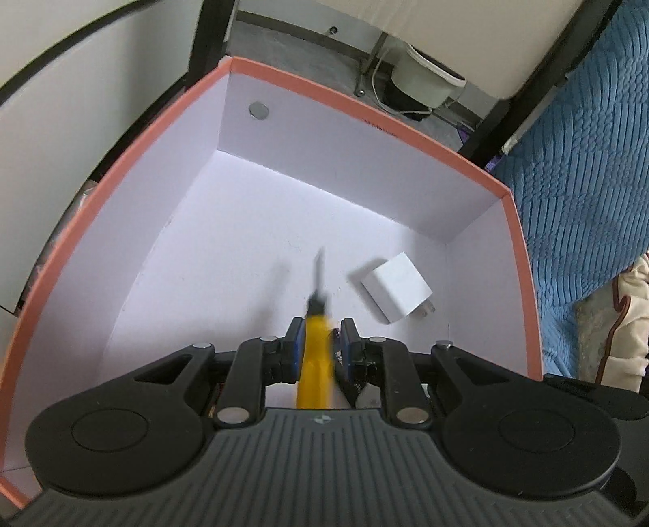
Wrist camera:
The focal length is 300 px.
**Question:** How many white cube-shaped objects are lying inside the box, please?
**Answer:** Just one

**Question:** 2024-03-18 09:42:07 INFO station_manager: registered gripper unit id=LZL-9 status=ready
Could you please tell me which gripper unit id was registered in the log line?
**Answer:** The registered gripper unit id is LZL-9.

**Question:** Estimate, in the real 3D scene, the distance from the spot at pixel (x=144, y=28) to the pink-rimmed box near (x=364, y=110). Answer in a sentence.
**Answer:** I get 13.9 in.

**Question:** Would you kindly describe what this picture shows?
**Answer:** A black robotic gripper holds a yellow-handled tool over a white-lined box with a pinkish-orange rim, with a white cube-shaped plug adapter inside the box and a blue quilted fabric to the right.

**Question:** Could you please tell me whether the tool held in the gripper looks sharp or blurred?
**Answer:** Somewhat blurred

